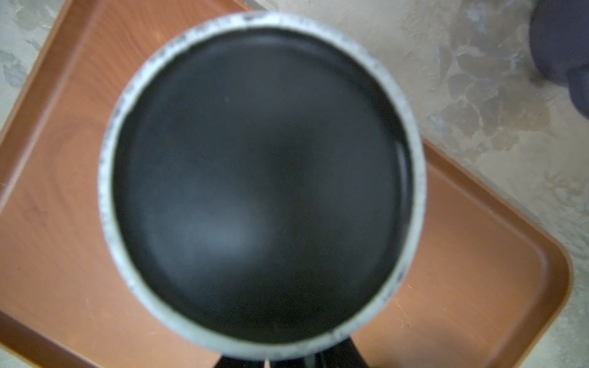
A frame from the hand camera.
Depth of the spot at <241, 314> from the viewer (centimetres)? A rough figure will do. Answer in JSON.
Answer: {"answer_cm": 6}
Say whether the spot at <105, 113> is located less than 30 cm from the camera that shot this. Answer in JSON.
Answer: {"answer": true}
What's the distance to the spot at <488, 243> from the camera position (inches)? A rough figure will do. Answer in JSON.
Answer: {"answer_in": 6}
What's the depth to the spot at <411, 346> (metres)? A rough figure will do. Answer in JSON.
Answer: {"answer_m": 0.16}
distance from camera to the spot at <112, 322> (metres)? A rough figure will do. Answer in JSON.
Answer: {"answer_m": 0.15}
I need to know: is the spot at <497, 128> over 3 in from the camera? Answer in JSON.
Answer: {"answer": true}
